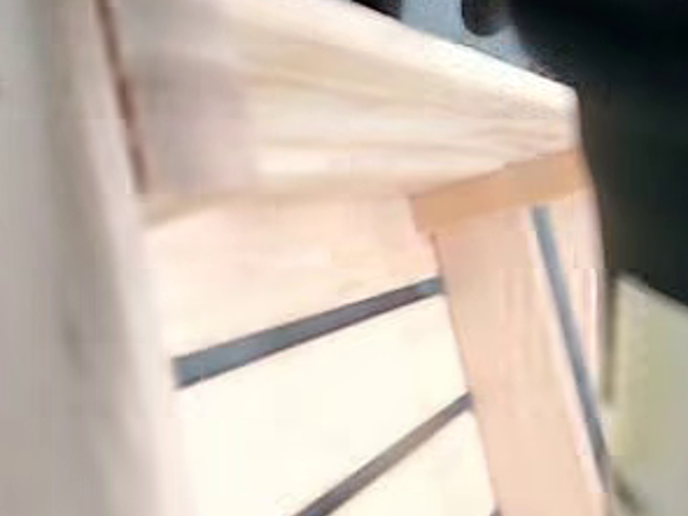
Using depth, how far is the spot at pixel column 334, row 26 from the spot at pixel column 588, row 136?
2.6 inches

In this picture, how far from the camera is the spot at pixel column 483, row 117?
8.8 inches

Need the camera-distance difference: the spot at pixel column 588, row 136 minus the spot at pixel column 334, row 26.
-2.2 inches

